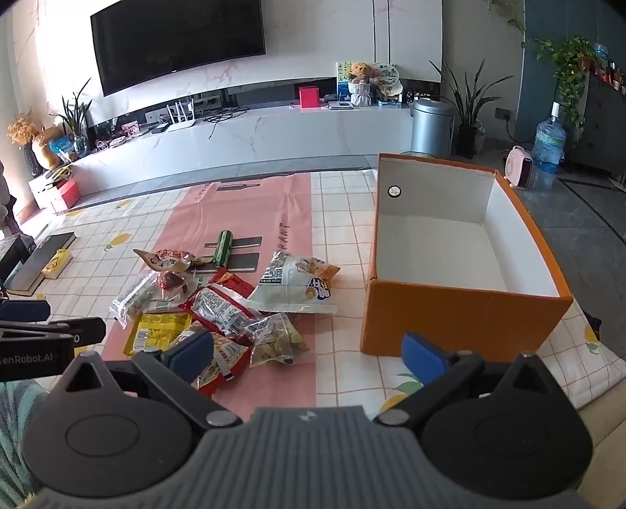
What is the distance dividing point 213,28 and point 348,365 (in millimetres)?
1912

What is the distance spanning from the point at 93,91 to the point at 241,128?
1.28 meters

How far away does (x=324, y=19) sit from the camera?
1.35 meters

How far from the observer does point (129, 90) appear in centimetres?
152.4

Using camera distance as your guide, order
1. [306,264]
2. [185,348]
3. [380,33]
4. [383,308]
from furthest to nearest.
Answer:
[380,33], [306,264], [383,308], [185,348]

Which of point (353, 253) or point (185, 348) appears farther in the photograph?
point (353, 253)

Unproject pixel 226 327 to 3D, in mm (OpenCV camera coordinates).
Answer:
(-95, 72, 321)

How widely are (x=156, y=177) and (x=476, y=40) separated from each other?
97.27 inches

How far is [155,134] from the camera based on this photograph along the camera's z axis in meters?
1.59

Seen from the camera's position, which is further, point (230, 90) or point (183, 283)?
point (230, 90)

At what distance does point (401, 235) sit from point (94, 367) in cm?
45.9

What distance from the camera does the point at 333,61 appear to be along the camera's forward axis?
5.094 ft

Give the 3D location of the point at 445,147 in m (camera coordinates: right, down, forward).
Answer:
(0.812, -0.698, 1.519)

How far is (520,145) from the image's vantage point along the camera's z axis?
6.074 feet

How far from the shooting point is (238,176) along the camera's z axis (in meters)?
1.63

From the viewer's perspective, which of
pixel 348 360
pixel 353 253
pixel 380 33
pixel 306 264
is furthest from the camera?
pixel 380 33

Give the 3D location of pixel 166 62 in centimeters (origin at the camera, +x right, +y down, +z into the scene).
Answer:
(-91.1, -128.3, 137.6)

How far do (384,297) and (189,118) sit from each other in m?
1.96

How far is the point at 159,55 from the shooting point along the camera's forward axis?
4.369 ft

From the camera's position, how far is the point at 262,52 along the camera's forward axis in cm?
141.7

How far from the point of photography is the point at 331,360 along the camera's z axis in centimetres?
30.6

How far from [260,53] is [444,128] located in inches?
46.21

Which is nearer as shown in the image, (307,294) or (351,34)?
(307,294)
